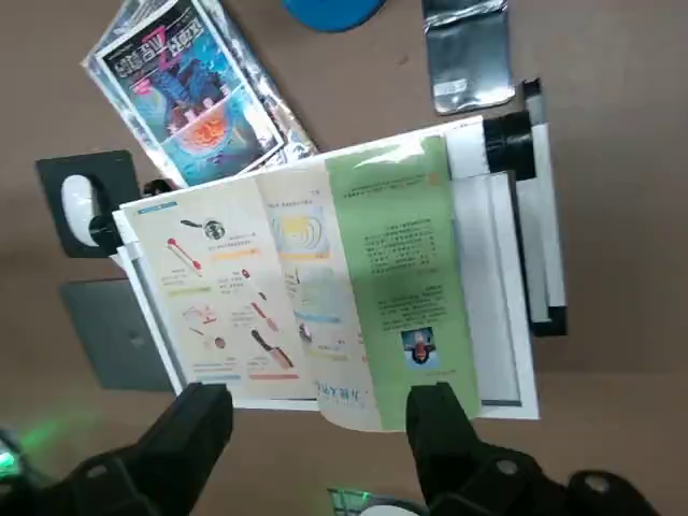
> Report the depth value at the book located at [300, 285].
about 0.365 meters
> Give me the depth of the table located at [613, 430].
about 0.464 meters
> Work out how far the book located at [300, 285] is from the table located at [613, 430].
about 0.393 meters
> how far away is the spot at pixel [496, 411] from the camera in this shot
about 0.369 meters
